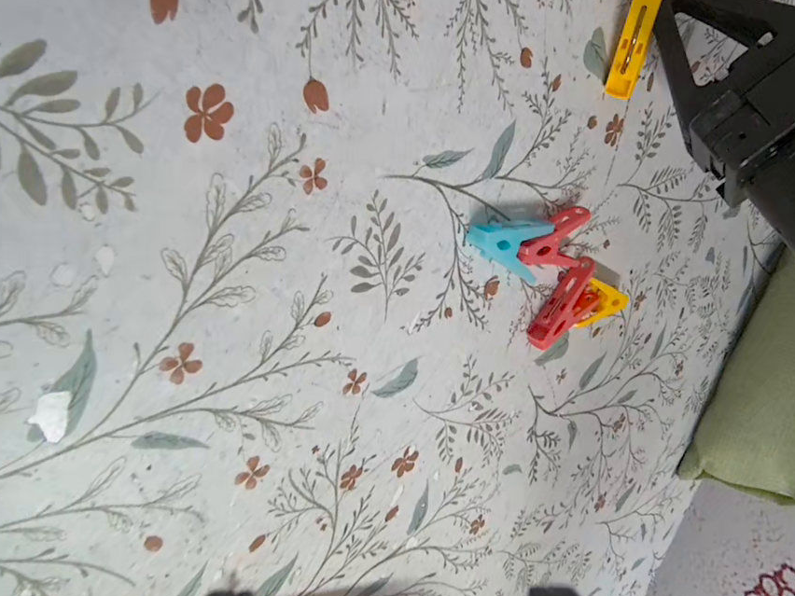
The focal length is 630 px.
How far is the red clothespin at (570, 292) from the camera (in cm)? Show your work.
True size ≈ 5.8 cm
Edge pixels: (538, 349), (591, 258)
Size in the image = √((591 − 538)² + (349 − 258)²) = 105 px
Distance from the camera = focal length × true size ÷ size in the image = 630 × 5.8 ÷ 105 = 34.8 cm
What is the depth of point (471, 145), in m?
0.271
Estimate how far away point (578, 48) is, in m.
0.297
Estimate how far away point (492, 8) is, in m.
0.252
